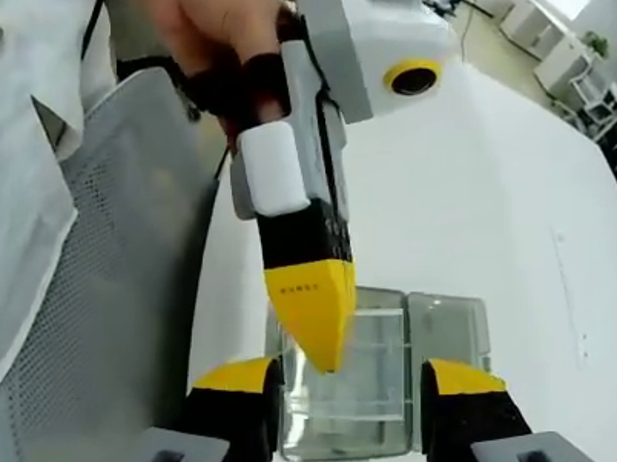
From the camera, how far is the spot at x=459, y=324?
0.328 metres
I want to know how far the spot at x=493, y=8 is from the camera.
3.468 metres
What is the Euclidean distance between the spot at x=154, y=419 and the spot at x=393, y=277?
0.296 metres
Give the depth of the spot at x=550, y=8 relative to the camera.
3.021 metres
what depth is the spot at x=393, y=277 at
0.365 metres
